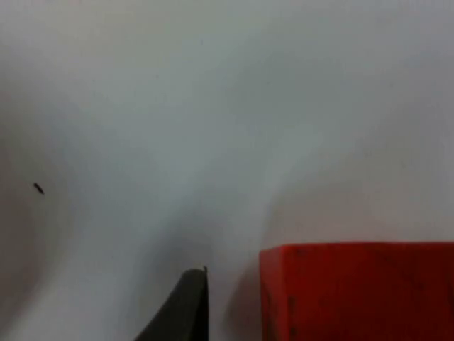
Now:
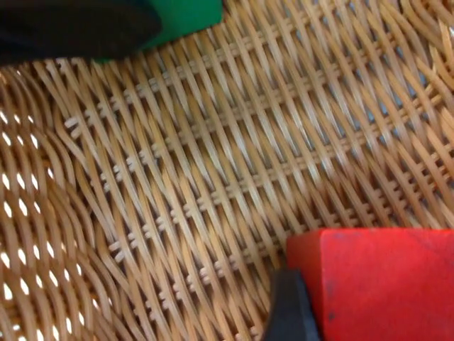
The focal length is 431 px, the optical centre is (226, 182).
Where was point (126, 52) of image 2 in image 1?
out of view
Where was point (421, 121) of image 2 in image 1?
out of view
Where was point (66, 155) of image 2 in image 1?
out of view
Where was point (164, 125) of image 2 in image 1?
out of view
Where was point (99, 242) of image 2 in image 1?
out of view
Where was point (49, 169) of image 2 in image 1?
out of view
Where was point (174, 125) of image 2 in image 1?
out of view
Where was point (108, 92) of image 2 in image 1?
out of view
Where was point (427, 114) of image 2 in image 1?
out of view
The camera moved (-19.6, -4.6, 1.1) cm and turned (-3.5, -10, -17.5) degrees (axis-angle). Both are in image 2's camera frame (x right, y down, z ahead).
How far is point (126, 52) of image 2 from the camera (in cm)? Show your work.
In image 1: out of view, so can't triangulate
Depth ≈ 14.4 cm
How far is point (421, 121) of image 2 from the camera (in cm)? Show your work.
In image 1: out of view, so can't triangulate
Depth ≈ 15.1 cm
